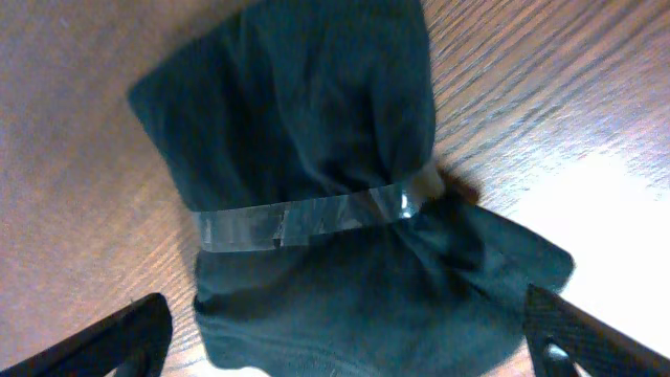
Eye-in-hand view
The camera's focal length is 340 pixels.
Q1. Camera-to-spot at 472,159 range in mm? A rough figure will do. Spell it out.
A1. One hundred forty-six millimetres

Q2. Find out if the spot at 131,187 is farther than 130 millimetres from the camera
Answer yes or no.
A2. Yes

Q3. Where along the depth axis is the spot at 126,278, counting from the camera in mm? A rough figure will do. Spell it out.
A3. One hundred ninety-two millimetres

